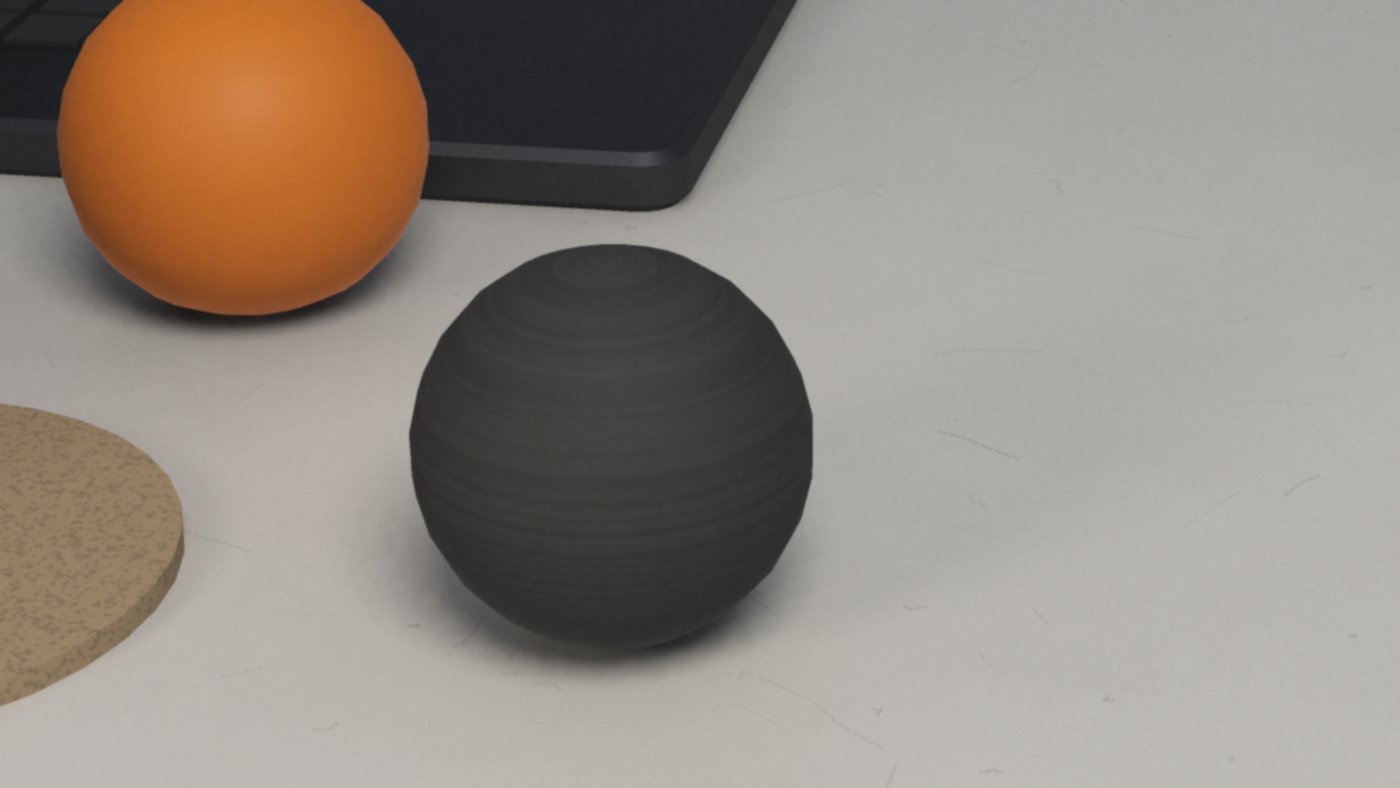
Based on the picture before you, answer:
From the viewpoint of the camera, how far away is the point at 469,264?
0.580 metres

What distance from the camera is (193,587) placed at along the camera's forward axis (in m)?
0.472

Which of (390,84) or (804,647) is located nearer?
(804,647)

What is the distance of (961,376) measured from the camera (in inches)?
20.96

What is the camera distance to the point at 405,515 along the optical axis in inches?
19.35

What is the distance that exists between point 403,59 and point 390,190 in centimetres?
2.5

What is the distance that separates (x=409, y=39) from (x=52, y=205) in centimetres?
8.7

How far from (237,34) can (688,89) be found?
0.398 feet

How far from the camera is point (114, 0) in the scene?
68.0 centimetres

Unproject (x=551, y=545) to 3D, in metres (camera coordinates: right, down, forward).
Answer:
(-0.020, 0.020, 0.424)

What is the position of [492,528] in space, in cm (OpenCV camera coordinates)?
(-2.8, 1.8, 42.7)

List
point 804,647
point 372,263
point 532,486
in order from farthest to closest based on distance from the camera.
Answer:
point 372,263
point 804,647
point 532,486

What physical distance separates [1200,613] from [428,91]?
0.752 ft

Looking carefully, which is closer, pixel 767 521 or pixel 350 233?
pixel 767 521

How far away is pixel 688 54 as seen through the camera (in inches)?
25.35

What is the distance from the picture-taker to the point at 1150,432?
51.2 centimetres

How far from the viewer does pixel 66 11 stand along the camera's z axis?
0.674 m

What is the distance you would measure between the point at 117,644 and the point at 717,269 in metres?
0.158

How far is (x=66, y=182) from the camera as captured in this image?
1.791 ft

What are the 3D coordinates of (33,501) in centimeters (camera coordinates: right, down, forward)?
(-10.2, 1.6, 48.9)

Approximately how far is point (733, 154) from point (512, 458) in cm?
21.4

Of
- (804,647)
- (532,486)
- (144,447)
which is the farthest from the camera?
(144,447)

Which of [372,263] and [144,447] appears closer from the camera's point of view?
[144,447]
